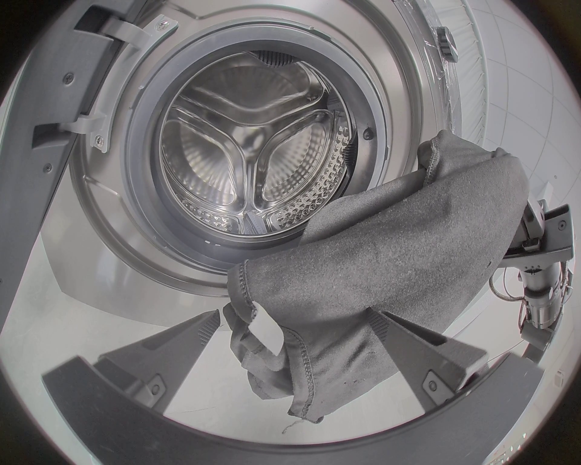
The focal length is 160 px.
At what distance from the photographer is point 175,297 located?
0.234 metres

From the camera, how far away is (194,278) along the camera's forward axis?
0.722ft

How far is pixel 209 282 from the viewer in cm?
23.9

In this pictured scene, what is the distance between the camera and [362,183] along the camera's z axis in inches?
8.92

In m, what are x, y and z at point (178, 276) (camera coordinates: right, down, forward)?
(-0.172, 0.068, 0.206)

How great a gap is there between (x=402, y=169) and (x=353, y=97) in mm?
145

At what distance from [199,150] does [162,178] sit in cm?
22.7

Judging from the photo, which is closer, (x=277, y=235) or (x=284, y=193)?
(x=277, y=235)

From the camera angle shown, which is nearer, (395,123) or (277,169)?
(395,123)

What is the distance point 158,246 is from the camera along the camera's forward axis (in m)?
0.165

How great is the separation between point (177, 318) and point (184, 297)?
112mm

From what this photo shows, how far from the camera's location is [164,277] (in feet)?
0.644

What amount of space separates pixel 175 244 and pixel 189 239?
0.097 ft

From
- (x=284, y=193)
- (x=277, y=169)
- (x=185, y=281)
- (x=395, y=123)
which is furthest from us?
(x=284, y=193)

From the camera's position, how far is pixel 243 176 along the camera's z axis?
43.7cm

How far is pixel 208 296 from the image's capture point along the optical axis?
0.850 ft

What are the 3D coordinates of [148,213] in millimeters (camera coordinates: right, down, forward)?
(-159, -21, 138)

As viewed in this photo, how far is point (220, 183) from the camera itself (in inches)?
16.49

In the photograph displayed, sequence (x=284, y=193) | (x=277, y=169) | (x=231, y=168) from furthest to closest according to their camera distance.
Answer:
(x=284, y=193), (x=277, y=169), (x=231, y=168)

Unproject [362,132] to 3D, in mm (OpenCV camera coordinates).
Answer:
(99, -137, 181)

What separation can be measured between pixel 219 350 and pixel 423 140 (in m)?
0.687

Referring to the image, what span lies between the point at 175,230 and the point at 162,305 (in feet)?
0.599

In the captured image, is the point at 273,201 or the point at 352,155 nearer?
the point at 352,155
